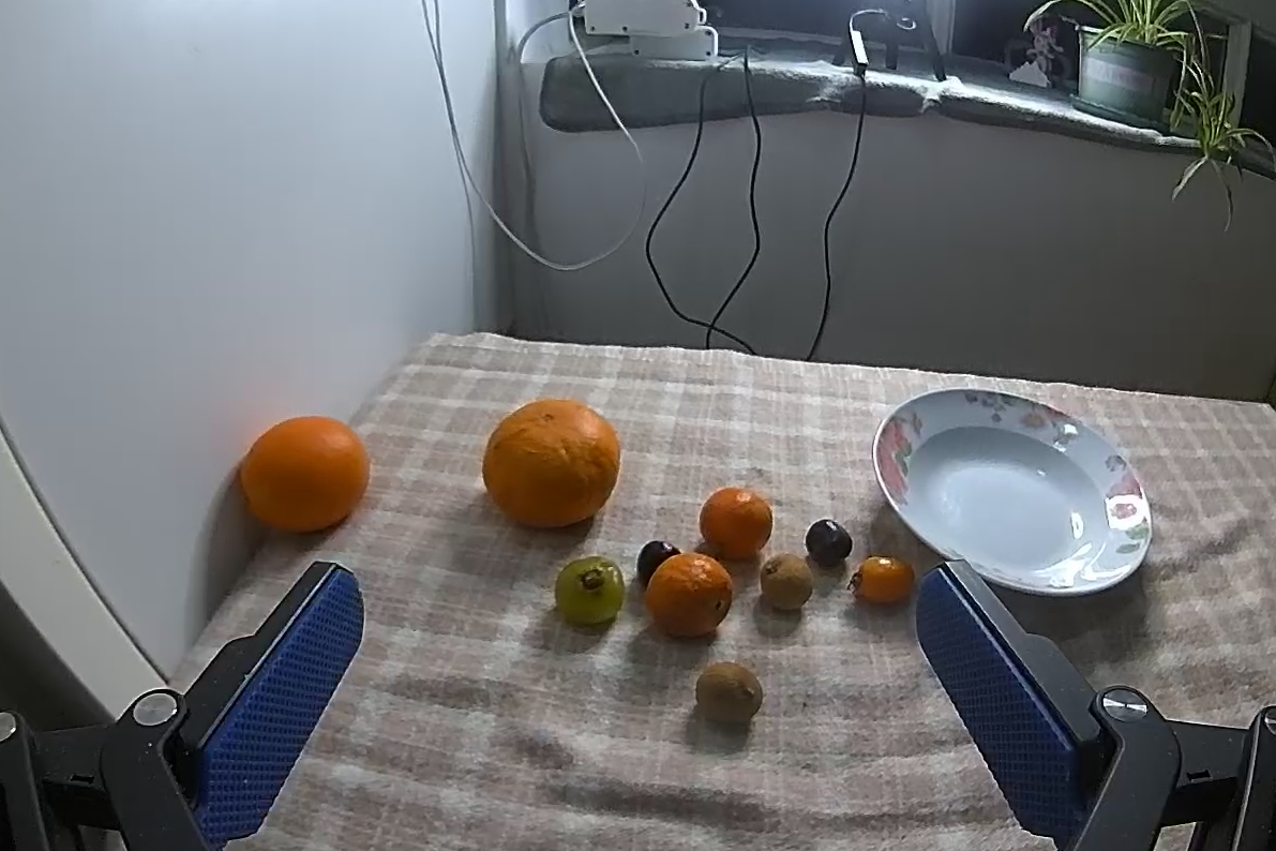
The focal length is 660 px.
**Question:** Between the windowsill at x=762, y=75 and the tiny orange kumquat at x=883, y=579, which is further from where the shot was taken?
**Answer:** The windowsill

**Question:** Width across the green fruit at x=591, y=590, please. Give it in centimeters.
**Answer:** ~3.2 centimeters

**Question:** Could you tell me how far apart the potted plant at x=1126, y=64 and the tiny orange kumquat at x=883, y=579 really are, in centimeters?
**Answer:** ~74.6 centimeters

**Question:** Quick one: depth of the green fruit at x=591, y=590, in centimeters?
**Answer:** ~28.2 centimeters

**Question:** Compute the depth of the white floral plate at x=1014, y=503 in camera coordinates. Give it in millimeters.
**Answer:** ~347 millimeters

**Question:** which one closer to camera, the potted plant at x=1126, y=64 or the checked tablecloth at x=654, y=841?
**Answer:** The checked tablecloth

